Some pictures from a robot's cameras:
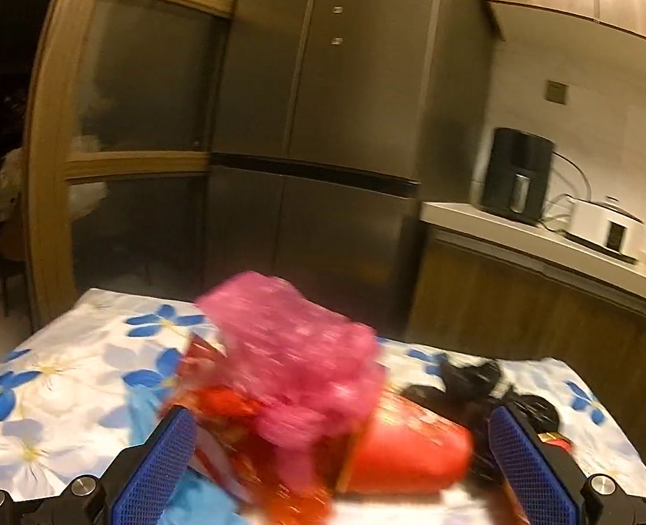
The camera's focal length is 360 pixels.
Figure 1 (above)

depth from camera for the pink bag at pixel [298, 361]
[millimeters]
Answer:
around 183 mm
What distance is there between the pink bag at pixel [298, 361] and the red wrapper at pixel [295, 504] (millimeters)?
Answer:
around 89 mm
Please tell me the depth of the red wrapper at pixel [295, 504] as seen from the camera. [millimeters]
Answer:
around 177 mm
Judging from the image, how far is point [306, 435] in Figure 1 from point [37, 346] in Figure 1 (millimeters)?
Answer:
around 362 mm
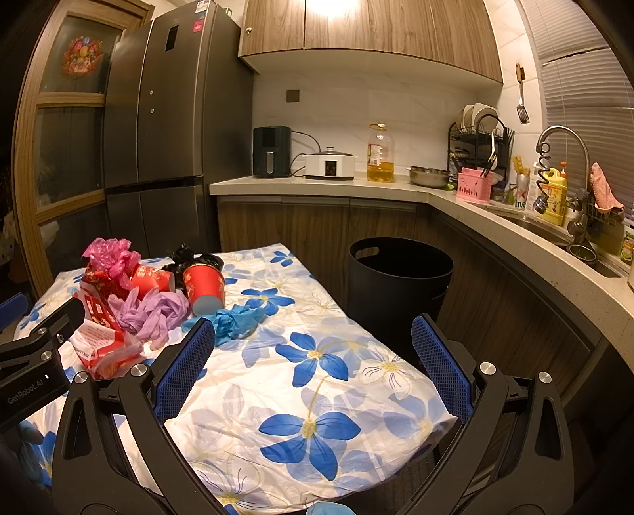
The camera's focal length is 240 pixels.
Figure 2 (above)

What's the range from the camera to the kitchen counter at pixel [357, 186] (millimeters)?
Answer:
around 957 mm
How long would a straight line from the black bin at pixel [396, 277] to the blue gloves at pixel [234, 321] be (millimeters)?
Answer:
around 260 mm
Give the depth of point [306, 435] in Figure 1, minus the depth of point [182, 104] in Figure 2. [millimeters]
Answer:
-598 mm
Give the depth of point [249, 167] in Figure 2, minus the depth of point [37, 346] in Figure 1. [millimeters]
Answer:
1141 mm
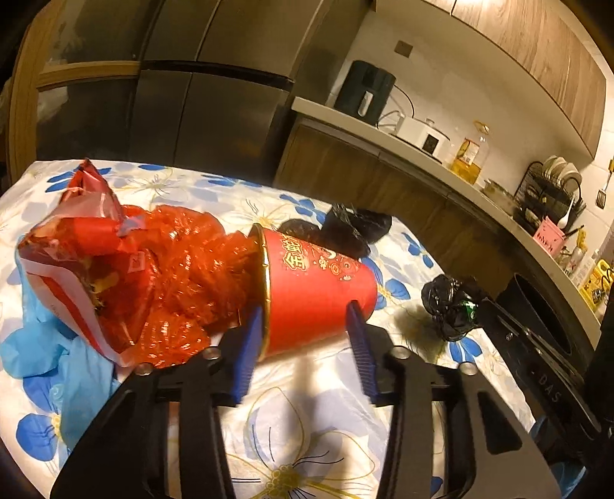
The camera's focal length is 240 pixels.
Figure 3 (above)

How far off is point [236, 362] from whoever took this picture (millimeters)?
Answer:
around 74 mm
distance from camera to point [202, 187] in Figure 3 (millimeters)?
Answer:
around 277 mm
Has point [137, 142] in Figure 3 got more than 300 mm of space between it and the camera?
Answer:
yes
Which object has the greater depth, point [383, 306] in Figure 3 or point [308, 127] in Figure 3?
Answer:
point [308, 127] in Figure 3
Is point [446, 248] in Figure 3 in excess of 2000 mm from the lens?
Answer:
no
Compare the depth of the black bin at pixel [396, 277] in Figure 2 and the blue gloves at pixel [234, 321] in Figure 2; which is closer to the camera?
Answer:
the blue gloves
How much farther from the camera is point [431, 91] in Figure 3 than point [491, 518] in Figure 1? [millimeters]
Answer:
750 mm
